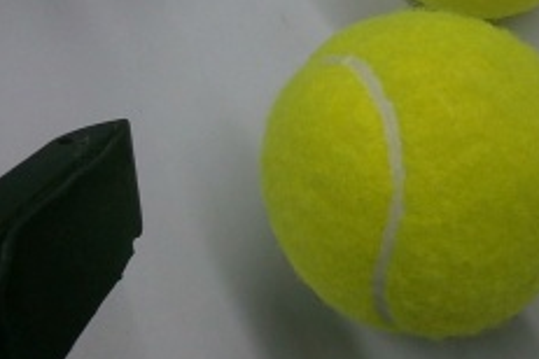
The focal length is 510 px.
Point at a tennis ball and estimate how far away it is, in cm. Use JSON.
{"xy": [425, 150], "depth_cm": 7.8}
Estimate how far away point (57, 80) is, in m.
0.166
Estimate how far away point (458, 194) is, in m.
0.078
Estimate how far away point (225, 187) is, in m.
0.145
